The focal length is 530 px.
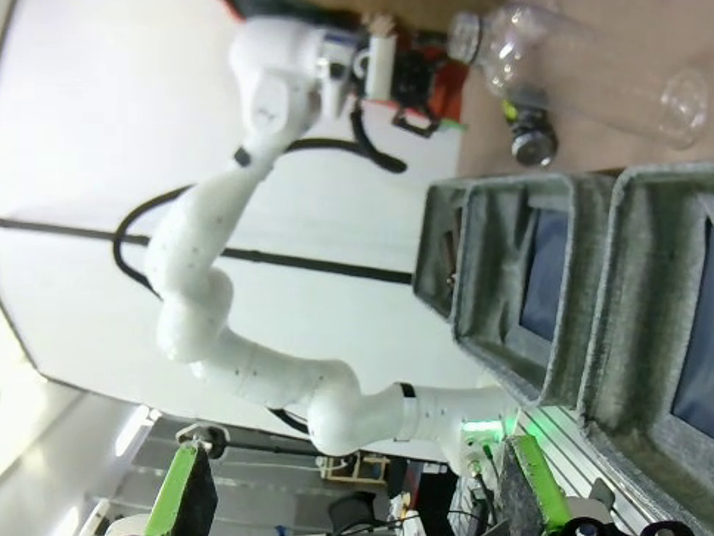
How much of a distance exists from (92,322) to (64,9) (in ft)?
3.442

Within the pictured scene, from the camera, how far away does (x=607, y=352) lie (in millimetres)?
401

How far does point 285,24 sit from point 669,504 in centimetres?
72.1

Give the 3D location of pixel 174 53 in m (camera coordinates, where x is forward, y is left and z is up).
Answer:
(1.370, 0.506, 0.608)

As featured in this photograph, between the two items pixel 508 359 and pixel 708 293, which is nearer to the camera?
pixel 708 293

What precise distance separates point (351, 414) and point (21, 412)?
2166mm

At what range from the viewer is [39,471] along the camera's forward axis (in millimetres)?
2450

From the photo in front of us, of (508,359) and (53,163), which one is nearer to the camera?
(508,359)

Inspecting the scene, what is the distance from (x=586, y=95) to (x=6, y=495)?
2.842 meters

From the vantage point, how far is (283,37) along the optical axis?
2.281ft

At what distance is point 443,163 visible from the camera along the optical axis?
4.670ft

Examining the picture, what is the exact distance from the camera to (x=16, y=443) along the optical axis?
2.214 metres

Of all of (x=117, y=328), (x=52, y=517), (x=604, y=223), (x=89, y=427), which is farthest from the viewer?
(x=89, y=427)

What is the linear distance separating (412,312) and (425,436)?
0.545 m

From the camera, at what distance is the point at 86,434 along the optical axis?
313.3cm

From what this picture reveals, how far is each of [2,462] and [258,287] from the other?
5.751 ft

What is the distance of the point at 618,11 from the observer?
1.726 ft

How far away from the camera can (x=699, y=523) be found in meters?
0.259

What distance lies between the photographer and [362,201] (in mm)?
1447

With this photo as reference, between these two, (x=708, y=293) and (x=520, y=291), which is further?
(x=520, y=291)

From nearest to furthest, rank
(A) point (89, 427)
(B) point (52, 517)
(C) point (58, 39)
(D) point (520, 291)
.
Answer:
(D) point (520, 291) < (C) point (58, 39) < (B) point (52, 517) < (A) point (89, 427)

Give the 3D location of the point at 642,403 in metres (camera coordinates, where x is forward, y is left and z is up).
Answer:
(0.403, -0.245, -0.112)

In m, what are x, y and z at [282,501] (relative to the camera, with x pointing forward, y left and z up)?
(3.763, 0.559, -1.757)
